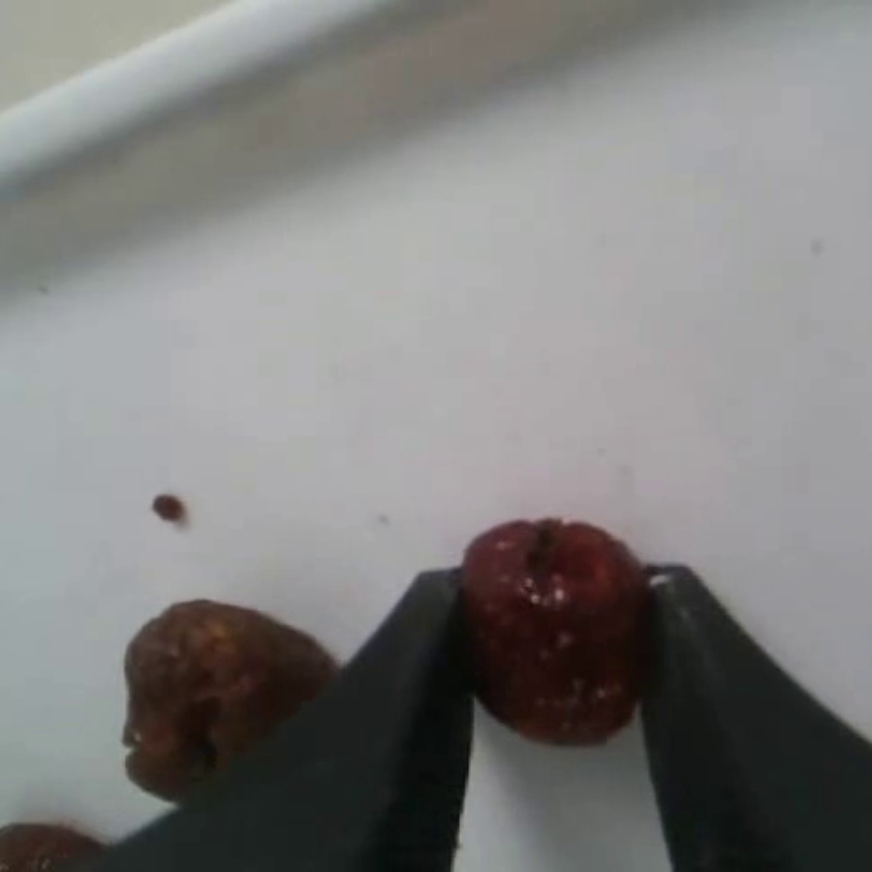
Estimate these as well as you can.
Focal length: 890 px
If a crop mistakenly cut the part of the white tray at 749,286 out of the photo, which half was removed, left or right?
right
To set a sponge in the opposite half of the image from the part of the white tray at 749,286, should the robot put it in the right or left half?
left
